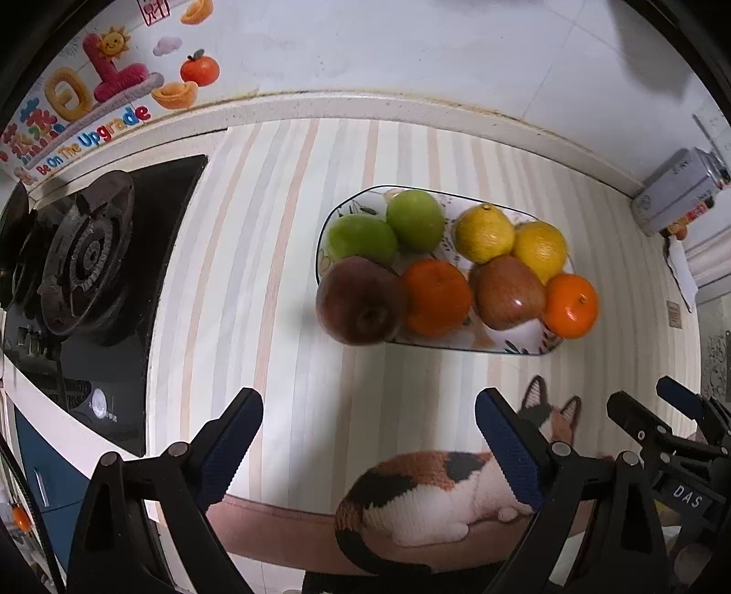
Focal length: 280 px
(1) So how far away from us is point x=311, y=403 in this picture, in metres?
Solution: 0.243 metres from the camera.
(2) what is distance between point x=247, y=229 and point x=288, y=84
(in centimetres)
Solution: Estimated: 21.1 centimetres.
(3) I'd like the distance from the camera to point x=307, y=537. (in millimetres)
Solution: The camera is 210 millimetres from point x=307, y=537.
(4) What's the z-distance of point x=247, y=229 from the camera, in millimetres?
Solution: Estimated at 281 millimetres.
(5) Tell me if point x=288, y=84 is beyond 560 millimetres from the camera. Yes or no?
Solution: No.
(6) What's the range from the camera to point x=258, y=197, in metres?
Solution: 0.290 metres from the camera.
